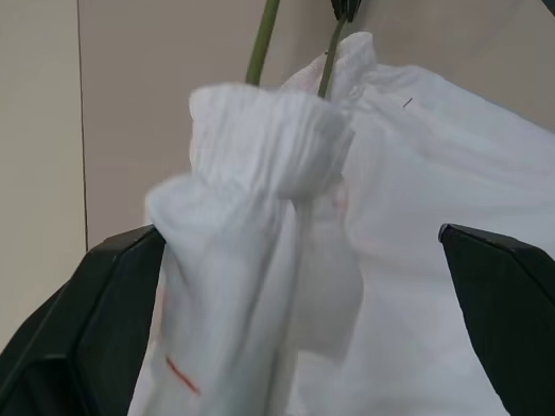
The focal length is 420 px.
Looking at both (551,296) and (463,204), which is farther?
(463,204)

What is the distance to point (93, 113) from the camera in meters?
0.397

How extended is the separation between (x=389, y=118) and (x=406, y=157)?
3.2 centimetres

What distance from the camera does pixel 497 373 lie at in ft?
0.268

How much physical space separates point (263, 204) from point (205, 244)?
0.015m

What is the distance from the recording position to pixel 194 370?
8.2cm

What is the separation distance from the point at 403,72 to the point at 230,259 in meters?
0.259

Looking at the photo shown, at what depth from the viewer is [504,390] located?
7.9 centimetres

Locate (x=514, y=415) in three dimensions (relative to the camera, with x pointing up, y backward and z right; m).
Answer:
(-0.038, -0.076, 0.043)

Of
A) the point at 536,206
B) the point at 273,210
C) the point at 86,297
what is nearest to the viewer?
the point at 86,297

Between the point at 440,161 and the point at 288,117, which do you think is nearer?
the point at 288,117

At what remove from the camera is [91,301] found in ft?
0.208

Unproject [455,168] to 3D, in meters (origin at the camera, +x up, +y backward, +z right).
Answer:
(0.025, -0.269, 0.113)

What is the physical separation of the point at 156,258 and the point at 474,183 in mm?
234

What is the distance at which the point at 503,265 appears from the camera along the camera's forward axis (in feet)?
0.264

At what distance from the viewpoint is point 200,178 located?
0.306 ft

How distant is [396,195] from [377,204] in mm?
13

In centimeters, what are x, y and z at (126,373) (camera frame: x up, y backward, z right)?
(-3.0, -7.3, -2.7)

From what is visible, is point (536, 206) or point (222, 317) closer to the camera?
point (222, 317)

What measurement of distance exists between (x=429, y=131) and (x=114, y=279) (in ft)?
0.840

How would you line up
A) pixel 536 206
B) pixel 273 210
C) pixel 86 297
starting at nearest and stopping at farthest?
pixel 86 297, pixel 273 210, pixel 536 206

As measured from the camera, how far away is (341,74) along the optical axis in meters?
0.312

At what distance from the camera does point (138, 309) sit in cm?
7.9
